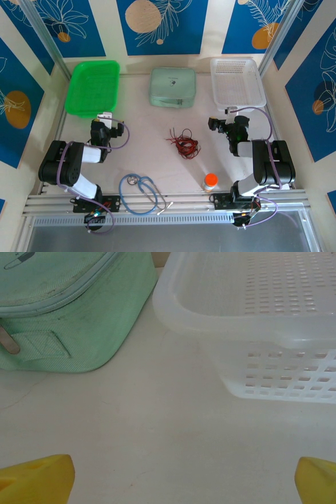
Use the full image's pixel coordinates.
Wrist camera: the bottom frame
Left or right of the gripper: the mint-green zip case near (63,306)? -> Left
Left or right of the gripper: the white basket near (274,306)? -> Right
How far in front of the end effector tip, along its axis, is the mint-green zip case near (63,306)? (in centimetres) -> 12.8 cm
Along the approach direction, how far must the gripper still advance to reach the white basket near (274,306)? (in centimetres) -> 19.6 cm
